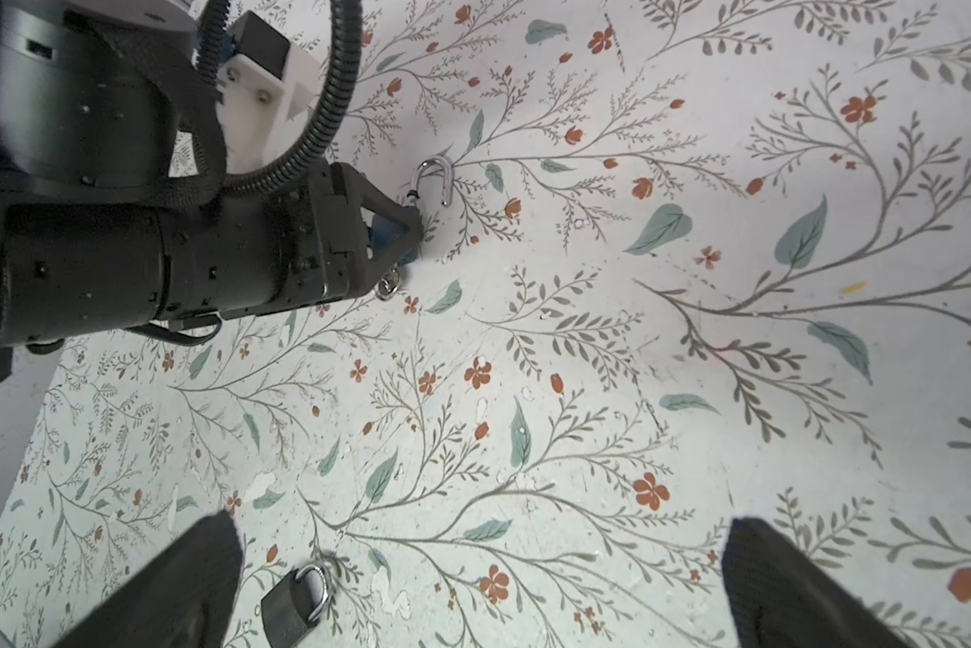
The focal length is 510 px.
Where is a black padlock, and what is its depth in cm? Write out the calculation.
Pixel: (295, 602)
Endpoints: (274, 586), (314, 627)
Size in the image = sqrt((314 - 274)^2 + (627 - 586)^2) = 57 px
Real size ≈ 3.3 cm
Depth = focal length * real size / size in the image = 510 * 3.3 / 57 = 29.5 cm
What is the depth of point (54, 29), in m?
0.135
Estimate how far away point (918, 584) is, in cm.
17.1
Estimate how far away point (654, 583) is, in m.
0.211
